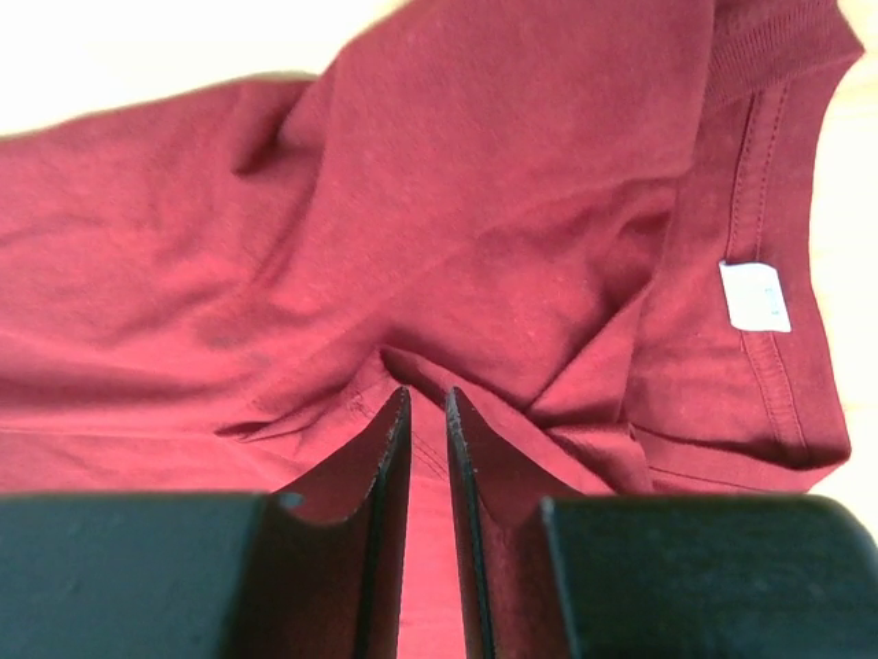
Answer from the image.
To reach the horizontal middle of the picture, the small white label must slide left.
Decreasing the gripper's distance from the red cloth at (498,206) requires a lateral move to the right.
